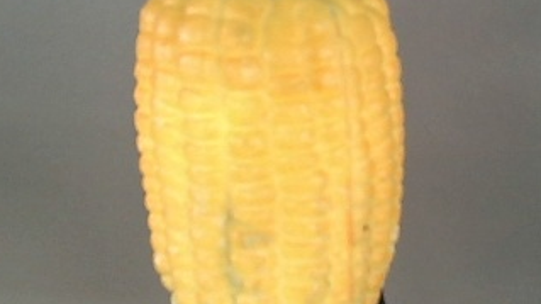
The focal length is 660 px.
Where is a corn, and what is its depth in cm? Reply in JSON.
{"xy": [270, 118], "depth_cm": 11.0}
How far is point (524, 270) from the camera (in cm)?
32.9
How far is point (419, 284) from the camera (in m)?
0.33
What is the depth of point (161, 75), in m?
0.11
